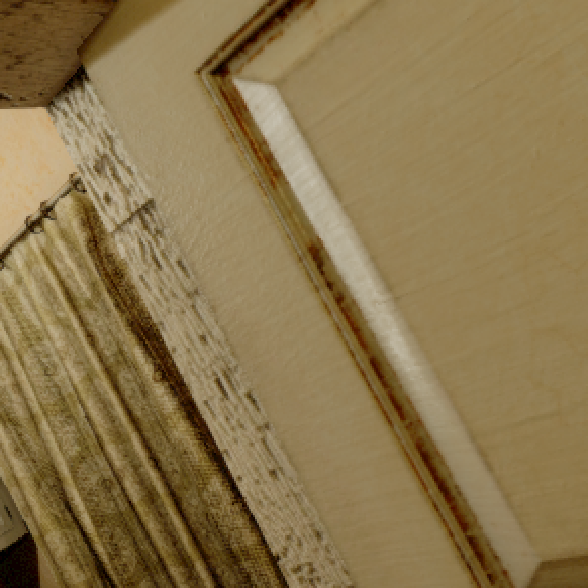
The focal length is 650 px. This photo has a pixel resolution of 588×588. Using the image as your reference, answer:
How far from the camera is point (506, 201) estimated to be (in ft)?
2.07

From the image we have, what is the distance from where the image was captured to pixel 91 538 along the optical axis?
217 cm

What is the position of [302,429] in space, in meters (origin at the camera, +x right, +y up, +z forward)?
(0.00, -0.16, 0.79)

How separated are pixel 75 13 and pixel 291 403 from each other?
0.54 meters

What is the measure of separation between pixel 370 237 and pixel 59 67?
484 millimetres

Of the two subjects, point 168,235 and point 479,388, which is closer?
point 479,388

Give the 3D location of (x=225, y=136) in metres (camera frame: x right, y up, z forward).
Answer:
(-0.08, 0.18, 0.75)

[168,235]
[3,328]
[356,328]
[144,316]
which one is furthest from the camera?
[3,328]

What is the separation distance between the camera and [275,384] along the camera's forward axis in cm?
79

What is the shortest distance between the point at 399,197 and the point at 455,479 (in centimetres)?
31

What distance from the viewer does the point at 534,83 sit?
599 mm

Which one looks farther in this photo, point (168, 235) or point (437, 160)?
point (168, 235)

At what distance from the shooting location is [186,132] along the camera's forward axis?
2.52ft

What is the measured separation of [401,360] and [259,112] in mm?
313

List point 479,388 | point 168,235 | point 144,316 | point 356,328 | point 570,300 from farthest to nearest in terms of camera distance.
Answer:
point 144,316 > point 168,235 > point 356,328 > point 479,388 > point 570,300

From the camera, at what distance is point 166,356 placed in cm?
184

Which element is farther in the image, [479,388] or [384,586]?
[384,586]

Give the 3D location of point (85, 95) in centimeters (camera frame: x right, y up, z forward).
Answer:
(-29, 28, 87)

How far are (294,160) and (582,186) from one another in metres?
0.27

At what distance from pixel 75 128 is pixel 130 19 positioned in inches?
7.6

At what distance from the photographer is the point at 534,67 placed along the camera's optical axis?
1.96ft

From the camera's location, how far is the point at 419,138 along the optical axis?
651mm

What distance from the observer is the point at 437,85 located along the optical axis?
24.9 inches
